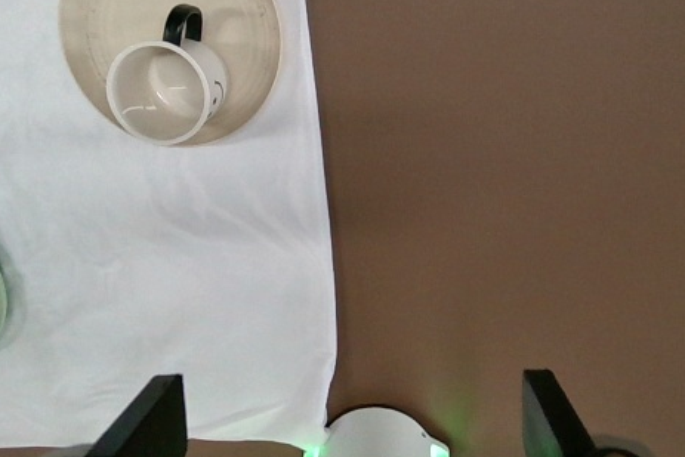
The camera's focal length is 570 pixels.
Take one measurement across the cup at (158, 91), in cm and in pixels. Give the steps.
Physical size ≈ 11.2 cm
Edge pixels: (120, 124), (211, 48)
Apparent size = √((211 - 120)² + (124 - 48)²) = 119 px
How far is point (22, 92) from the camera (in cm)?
62.1
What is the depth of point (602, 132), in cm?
61.5
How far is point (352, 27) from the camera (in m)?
0.59
